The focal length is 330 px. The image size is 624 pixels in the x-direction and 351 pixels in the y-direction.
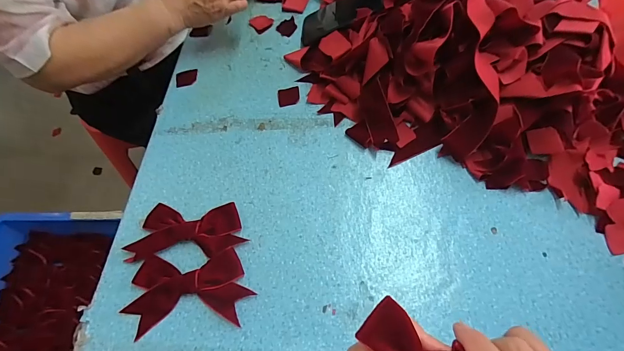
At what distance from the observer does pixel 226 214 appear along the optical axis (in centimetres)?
42.0

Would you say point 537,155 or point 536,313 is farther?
point 537,155

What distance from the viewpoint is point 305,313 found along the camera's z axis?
1.225 feet

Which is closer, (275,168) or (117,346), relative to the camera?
(117,346)

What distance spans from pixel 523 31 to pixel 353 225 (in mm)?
333

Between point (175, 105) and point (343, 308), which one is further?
point (175, 105)

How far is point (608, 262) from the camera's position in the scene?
38.6 cm

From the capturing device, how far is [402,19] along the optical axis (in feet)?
1.43

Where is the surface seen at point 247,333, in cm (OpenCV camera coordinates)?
(-7.1, 17.5, 36.4)

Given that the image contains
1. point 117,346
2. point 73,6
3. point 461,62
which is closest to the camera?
point 117,346

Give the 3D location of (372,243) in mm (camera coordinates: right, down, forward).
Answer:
(75, 84, 408)

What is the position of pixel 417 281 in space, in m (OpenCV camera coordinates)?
(0.122, 0.122, 0.383)

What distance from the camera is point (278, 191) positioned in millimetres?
446

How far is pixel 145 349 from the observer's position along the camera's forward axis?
36.0cm

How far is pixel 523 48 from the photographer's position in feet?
1.39

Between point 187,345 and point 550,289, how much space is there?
1.349 feet

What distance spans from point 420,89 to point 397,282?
26.6 centimetres

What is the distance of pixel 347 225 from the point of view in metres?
0.42

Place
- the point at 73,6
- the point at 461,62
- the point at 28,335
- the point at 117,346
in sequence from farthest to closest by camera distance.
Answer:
the point at 28,335, the point at 73,6, the point at 461,62, the point at 117,346

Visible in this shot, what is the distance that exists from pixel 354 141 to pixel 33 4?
18.01 inches

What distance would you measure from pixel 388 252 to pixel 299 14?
45.6 cm

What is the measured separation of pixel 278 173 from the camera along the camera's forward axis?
459 mm

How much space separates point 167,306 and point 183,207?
0.12 meters
